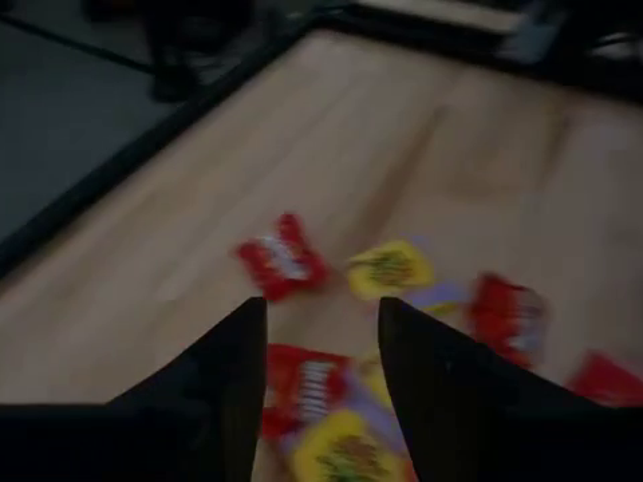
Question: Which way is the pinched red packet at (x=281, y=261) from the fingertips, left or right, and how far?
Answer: Left by 1.6 cm.

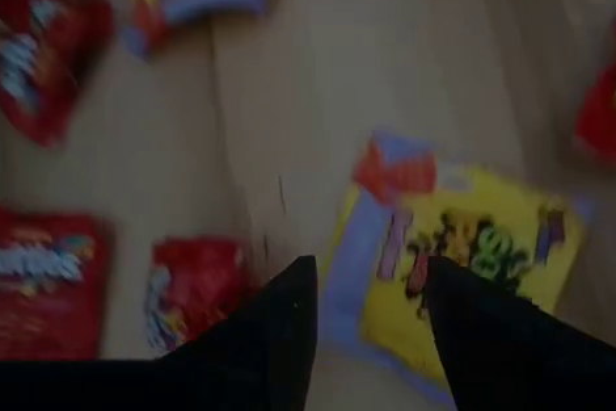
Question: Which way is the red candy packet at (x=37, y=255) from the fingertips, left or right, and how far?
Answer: Left by 14.8 cm.

